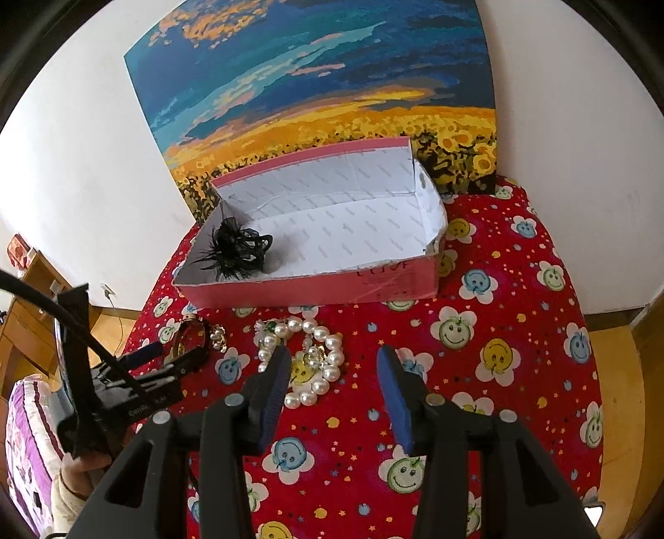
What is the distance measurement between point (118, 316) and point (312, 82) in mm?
1719

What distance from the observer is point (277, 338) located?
0.716 ft

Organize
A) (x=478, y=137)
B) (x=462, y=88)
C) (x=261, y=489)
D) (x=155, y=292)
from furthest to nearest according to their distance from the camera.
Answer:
(x=155, y=292), (x=478, y=137), (x=462, y=88), (x=261, y=489)

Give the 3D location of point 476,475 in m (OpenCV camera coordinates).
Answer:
(0.097, 0.127, 0.116)

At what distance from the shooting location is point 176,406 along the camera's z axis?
209 mm

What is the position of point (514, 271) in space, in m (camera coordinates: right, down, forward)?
(0.174, -0.015, 0.199)

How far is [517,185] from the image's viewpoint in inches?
11.10

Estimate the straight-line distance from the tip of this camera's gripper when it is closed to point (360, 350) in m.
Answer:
0.077

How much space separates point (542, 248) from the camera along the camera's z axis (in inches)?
8.04

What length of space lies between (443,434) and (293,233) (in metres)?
0.294

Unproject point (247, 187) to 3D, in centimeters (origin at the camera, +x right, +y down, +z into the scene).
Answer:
(-11.9, -14.0, 32.3)

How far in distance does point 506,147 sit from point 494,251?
0.622 feet

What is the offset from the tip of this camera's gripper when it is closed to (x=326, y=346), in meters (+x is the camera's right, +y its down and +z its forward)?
(-0.007, 0.013, 0.080)

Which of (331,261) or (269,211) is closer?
(331,261)

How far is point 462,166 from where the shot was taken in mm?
262

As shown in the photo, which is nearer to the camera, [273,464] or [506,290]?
[273,464]

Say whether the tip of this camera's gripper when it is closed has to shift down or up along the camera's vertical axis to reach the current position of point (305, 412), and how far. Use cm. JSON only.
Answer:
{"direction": "down", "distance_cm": 6.0}

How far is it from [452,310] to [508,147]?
273 millimetres

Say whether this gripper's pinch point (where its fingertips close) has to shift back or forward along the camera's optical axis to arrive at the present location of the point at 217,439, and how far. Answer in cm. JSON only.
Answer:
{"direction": "back", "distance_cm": 7.3}

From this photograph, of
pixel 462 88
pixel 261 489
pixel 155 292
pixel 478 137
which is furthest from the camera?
pixel 155 292

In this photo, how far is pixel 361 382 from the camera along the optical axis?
0.185 metres

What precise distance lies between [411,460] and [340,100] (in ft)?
1.155

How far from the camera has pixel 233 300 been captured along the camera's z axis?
249mm

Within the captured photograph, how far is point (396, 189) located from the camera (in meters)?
0.302

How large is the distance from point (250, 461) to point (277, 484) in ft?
0.097

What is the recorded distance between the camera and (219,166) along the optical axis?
328 mm
